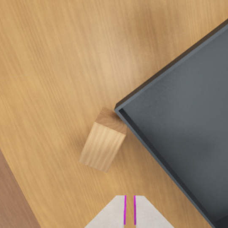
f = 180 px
Operator: The tray at (x=219, y=118) is how far from the camera? A rough figure will do.
Robot: 0.19 m
Operator: How far apart are the tray at (x=219, y=118) and the block at (x=103, y=141) in real space, point to point? A rough figure will do.
Robot: 0.13 m
Operator: Estimate how far from the lens the block at (x=103, y=141) is. A rough figure will do.
Robot: 0.17 m
Operator: What depth does the camera see the surface at (x=214, y=200) at? A rough figure will do.
Robot: 0.23 m
Operator: Check whether the distance from the camera to the surface at (x=44, y=73) exceeds 0.13 m.
Robot: Yes
Operator: Give the 3D distance separating the surface at (x=214, y=200) and the surface at (x=92, y=215). A rough figure will do.
Robot: 0.17 m
